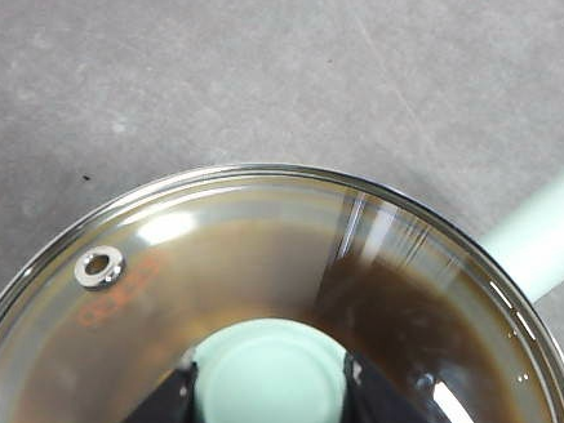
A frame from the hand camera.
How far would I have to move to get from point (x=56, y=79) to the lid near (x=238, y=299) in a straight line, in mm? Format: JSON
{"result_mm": 259}
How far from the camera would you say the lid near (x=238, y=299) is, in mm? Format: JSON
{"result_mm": 169}
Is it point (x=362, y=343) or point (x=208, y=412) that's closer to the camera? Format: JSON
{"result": "point (x=208, y=412)"}
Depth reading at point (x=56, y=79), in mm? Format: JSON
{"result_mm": 367}
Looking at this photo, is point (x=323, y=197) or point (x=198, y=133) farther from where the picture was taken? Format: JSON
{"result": "point (x=198, y=133)"}
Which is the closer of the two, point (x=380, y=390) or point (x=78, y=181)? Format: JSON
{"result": "point (x=380, y=390)"}
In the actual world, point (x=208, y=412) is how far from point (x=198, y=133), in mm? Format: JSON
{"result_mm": 267}
